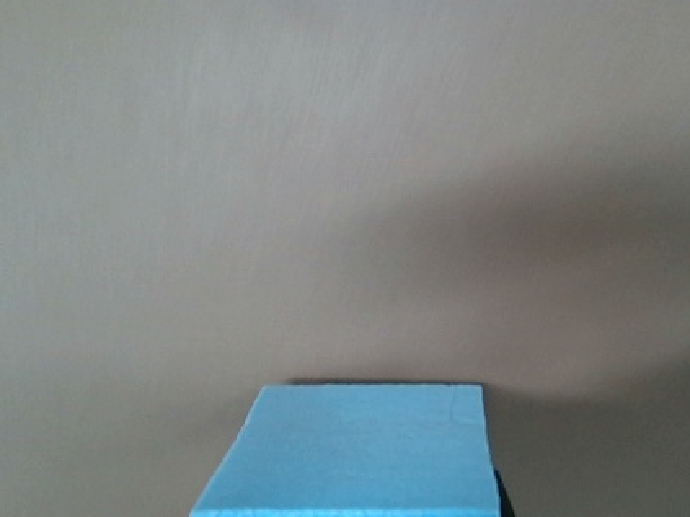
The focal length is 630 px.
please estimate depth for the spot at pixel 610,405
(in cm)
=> 16.2 centimetres.
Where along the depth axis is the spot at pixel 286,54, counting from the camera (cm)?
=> The spot at pixel 286,54 sits about 16.6 centimetres away.
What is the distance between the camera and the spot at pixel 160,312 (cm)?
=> About 18.5 centimetres from the camera.
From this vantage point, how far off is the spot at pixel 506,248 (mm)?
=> About 161 millimetres from the camera.
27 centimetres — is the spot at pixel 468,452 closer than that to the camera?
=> Yes.
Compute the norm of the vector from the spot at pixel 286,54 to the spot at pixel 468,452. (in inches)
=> About 4.3 inches.
